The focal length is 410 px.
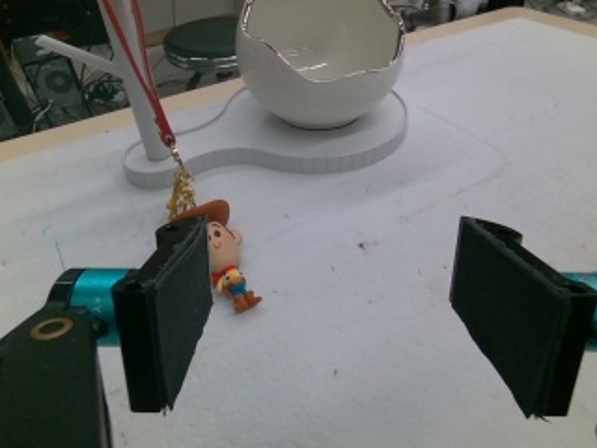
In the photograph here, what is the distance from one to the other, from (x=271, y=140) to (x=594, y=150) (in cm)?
26.9

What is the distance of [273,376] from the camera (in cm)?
19.9

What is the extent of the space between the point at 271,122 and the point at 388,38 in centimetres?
11.7

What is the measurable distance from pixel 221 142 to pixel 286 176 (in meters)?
0.063

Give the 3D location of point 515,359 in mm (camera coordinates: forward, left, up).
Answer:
(78, -42, -26)

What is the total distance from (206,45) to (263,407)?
1088 millimetres

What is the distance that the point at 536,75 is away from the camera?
0.448 m

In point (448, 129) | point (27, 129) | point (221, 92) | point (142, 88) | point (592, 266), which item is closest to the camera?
point (592, 266)

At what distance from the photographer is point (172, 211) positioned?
0.268 metres

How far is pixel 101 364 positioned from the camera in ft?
0.674

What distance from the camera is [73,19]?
85.66 inches

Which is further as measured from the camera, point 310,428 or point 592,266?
point 592,266

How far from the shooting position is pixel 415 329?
21.7 cm

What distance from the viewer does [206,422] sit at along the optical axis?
0.600 feet

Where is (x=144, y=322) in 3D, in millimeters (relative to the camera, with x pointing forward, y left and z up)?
(70, 27, -17)

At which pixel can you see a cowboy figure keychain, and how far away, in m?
(226, 254), 0.235 m

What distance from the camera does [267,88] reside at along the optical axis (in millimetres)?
306

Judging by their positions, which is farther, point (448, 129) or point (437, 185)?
point (448, 129)
